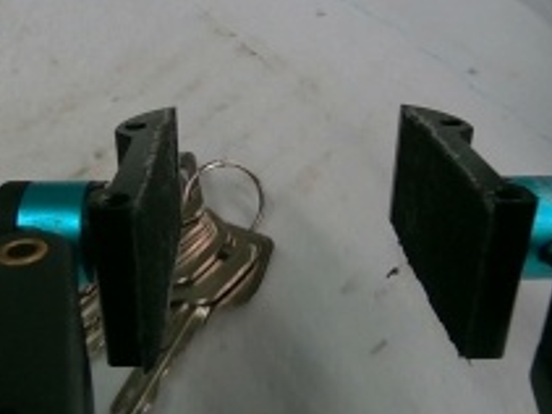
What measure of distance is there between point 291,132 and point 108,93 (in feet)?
0.180

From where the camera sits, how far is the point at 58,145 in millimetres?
152

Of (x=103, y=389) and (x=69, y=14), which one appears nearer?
(x=103, y=389)

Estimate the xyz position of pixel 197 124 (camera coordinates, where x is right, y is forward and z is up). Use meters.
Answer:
(-0.022, 0.157, 0.023)

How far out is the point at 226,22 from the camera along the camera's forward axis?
0.581 feet

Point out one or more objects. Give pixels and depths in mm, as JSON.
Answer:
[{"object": "keys", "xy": [210, 250], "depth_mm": 133}]

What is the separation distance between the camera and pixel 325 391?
0.122m

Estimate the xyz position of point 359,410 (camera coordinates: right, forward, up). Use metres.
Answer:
(0.017, 0.120, -0.042)

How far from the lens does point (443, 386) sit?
0.123 metres

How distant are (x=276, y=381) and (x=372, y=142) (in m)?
0.068

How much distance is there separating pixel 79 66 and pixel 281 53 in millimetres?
61

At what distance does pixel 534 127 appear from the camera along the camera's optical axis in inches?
6.24

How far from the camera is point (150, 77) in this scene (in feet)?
0.542

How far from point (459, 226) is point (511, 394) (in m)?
0.058

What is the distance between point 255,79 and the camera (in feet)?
0.542

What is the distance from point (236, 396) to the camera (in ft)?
0.396

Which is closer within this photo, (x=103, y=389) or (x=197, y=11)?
(x=103, y=389)
